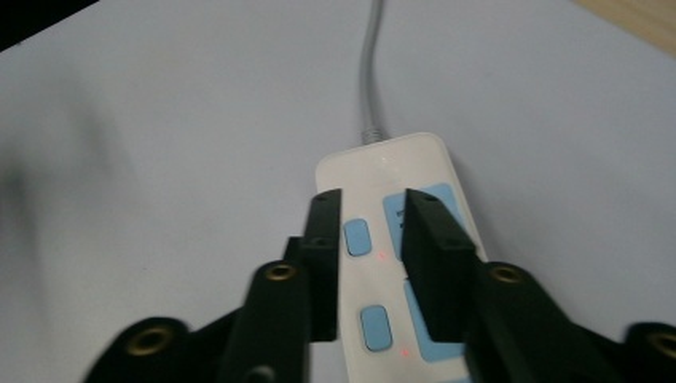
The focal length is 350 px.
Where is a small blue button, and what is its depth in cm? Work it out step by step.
Location: (373, 315)
Endpoints: (371, 307), (380, 349)
Apparent size = sqrt((380 - 371)^2 + (349 - 307)^2) = 43 px
True size: about 1.7 cm
Distance from the camera = focal length * true size / apparent size = 350 * 1.7 / 43 = 13.8 cm
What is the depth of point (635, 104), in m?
0.198
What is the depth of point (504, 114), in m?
0.213
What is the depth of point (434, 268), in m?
0.078
